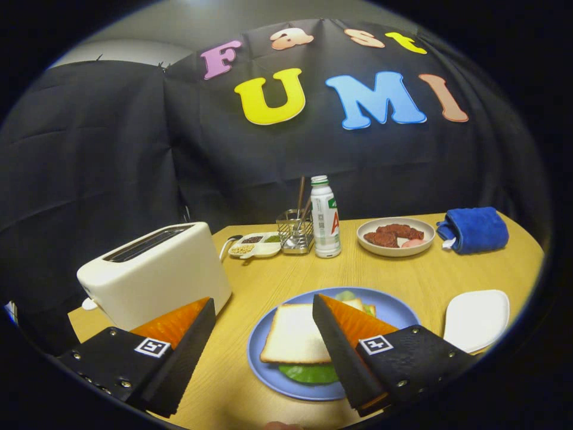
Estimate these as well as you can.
nearest pick (the surface at (199, 106), the blue plate): the blue plate
3D distance between the surface at (369, 230) and the surface at (248, 239): 35.9 centimeters
measured distance the surface at (308, 171) to the surface at (296, 313): 62.7 centimeters
